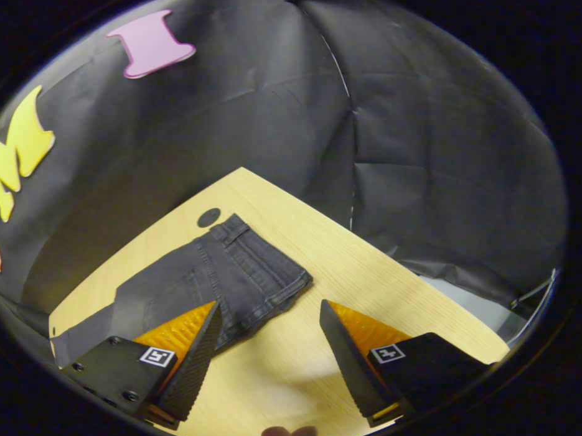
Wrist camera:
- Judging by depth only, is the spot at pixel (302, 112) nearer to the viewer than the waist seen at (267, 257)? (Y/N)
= N
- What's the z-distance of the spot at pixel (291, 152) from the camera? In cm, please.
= 52.4
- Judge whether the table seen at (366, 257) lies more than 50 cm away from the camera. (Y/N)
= N
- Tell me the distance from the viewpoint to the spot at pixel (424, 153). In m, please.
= 0.513
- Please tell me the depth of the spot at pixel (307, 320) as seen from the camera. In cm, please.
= 17.2
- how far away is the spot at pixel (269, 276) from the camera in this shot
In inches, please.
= 7.8
